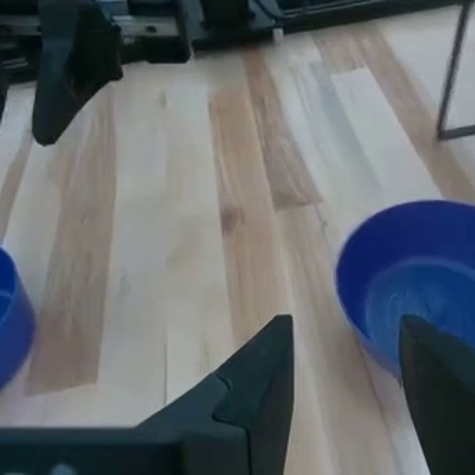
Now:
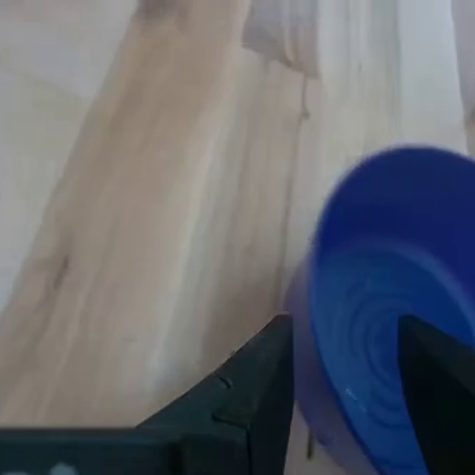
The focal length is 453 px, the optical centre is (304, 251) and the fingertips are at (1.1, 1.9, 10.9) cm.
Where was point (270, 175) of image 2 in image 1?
[319, 266]
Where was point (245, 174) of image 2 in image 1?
[308, 272]
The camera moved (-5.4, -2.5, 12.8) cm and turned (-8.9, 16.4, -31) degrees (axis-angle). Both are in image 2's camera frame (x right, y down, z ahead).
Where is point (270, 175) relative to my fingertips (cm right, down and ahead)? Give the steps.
Same point in image 1: (319, 266)
Lens distortion: small
Corrected for the turn = (319, 266) rotated by (8.9, -16.4, 31) degrees = (202, 168)
Shift in x = 202 - 270 = -68 px
Pixels from centre = 202 - 304 = -102 px
Depth = (focal length · move right - pixels from centre · move ahead) / shift = (453 · (-5.4) - (-102) · 12.8) / (-68) = (-2446.2 - (-1305.6)) / (-68) = -1140.6 / (-68) = 16.8 cm
Right of the camera = (x - centre x) · depth / focal length = (270 - 304) · 16.8 / 453 = -1.3 cm
Down from the camera = (y - centre y) · depth / focal length = (175 - 251) · 16.8 / 453 = -2.8 cm
From the fingertips = (right, down, depth) - fingertips = (-1.3, -2.8, 16.8) - (1.1, 1.9, 10.9) = (-2.4, -4.7, 5.9) cm
If I closed now, would that point be between the fingertips? no
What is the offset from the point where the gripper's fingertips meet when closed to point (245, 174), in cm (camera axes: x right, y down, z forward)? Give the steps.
Same point in image 1: (308, 272)
Lens distortion: small
Corrected for the turn = (308, 272) rotated by (8.9, -16.4, 31) degrees = (188, 167)
Shift in x = 188 - 245 = -57 px
Pixels from centre = 188 - 304 = -116 px
Depth = (focal length · move right - pixels from centre · move ahead) / shift = (453 · (-5.4) - (-116) · 12.8) / (-57) = (-2446.2 - (-1484.8)) / (-57) = -961.4 / (-57) = 16.9 cm
Right of the camera = (x - centre x) · depth / focal length = (245 - 304) · 16.9 / 453 = -2.2 cm
Down from the camera = (y - centre y) · depth / focal length = (174 - 251) · 16.9 / 453 = -2.9 cm
From the fingertips = (right, down, depth) - fingertips = (-2.2, -2.9, 16.9) - (1.1, 1.9, 10.9) = (-3.3, -4.8, 6.0) cm
If I closed now, would that point be between the fingertips? no
